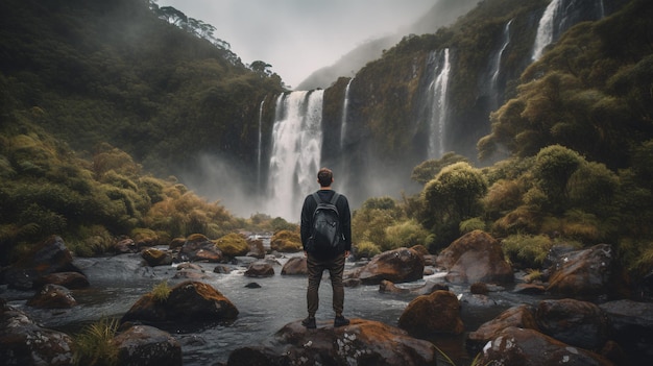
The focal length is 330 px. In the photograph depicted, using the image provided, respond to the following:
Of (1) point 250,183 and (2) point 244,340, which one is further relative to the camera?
(1) point 250,183

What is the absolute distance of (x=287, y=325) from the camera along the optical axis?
199 inches

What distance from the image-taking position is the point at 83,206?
1834cm

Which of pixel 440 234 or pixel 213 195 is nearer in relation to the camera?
pixel 440 234

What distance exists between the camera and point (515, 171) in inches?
701

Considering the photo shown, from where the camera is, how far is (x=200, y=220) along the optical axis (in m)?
26.9

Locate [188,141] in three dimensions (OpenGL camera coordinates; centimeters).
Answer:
(-2822, 852, -6644)

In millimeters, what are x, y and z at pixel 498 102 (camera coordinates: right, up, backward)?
(18851, 8824, -35750)

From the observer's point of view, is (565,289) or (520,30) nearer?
(565,289)

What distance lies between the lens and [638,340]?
16.7 feet

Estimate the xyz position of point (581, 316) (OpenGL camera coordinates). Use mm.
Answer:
(4157, -2177, -5305)

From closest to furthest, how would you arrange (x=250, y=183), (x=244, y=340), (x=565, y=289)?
1. (x=244, y=340)
2. (x=565, y=289)
3. (x=250, y=183)

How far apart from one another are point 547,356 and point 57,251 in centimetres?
1391

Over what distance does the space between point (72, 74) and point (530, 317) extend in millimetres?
77433

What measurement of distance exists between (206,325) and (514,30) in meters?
42.7

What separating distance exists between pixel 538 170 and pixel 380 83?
135 ft

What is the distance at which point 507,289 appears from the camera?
31.8 ft

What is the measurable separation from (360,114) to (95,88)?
5080 centimetres

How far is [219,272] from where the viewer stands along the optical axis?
45.7 feet

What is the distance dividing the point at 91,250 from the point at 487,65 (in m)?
41.7

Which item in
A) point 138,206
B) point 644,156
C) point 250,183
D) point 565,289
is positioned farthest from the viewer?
point 250,183

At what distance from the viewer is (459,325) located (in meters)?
6.34

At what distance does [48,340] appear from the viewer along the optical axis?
4.35 m
